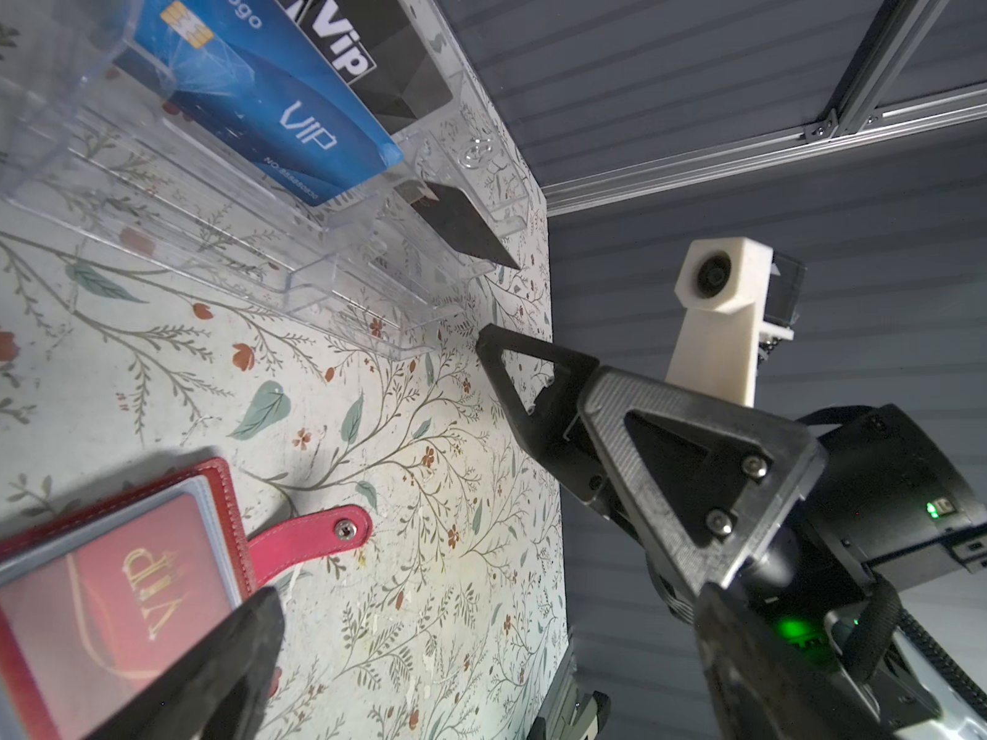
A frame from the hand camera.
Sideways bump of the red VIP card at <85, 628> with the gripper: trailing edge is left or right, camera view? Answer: right
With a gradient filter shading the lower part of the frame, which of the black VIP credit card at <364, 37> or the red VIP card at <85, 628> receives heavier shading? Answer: the red VIP card
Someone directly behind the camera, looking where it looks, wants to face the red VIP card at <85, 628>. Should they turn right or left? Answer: left
